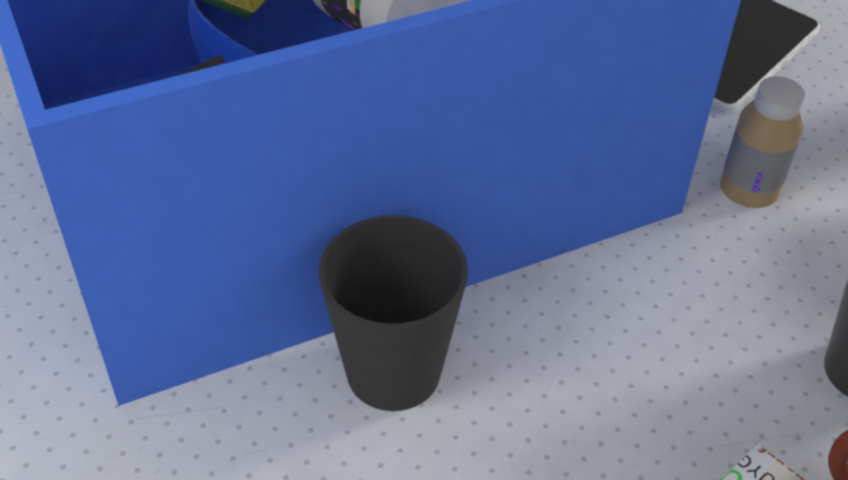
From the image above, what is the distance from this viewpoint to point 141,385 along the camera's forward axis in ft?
2.13

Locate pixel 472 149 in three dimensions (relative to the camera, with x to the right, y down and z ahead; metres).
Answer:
(0.028, -0.052, 0.631)

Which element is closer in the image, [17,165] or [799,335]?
[799,335]

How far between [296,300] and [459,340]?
0.355 ft

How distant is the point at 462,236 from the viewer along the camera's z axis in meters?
0.68

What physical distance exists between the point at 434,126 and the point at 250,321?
0.534 ft

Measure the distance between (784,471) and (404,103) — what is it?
0.932 feet

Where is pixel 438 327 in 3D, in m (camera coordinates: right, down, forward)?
(0.008, 0.047, 0.593)

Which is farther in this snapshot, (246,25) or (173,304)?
(246,25)

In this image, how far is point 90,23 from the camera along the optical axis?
804mm

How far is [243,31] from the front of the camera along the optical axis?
78.3 cm

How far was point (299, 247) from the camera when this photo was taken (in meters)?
0.63

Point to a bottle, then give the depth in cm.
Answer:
(764, 144), 73.5 cm

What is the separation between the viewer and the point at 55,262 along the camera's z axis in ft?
2.40

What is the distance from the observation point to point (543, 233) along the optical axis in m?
0.72

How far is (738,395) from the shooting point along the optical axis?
668 millimetres

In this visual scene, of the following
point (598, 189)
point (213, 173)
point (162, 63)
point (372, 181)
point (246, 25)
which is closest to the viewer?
point (213, 173)

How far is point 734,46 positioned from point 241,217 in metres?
0.48
